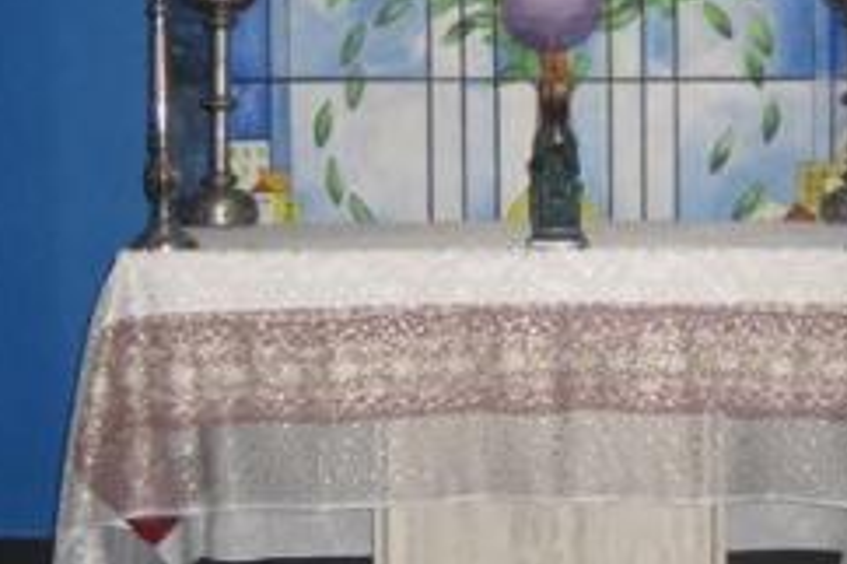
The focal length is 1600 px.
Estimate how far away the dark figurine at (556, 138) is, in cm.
317.8
